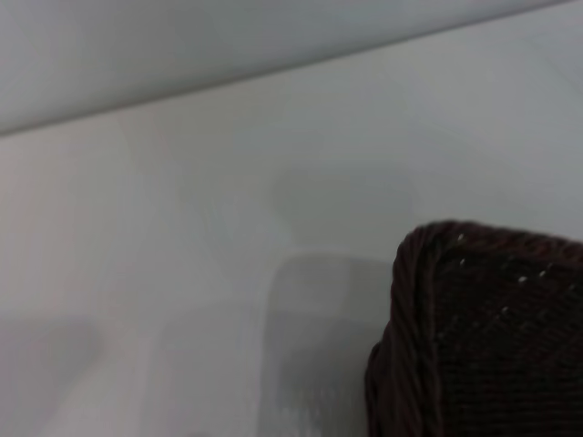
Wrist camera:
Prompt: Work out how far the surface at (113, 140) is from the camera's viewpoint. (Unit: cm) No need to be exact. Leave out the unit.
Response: 36

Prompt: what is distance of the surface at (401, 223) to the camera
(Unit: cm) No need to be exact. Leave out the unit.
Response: 35

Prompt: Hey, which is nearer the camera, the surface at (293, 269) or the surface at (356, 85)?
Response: surface at (293, 269)

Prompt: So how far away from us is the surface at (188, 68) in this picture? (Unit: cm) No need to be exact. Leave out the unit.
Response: 39

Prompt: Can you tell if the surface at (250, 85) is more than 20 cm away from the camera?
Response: Yes

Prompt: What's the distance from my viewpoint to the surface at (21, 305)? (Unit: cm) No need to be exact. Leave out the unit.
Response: 30

